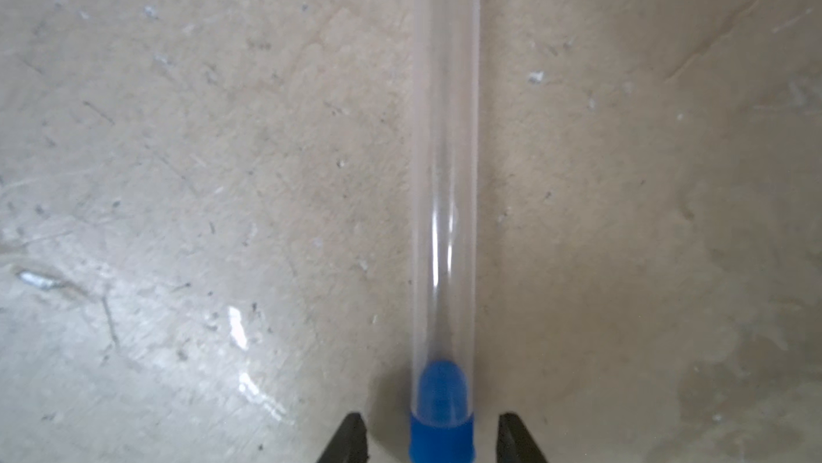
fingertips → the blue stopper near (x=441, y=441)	0.004 m
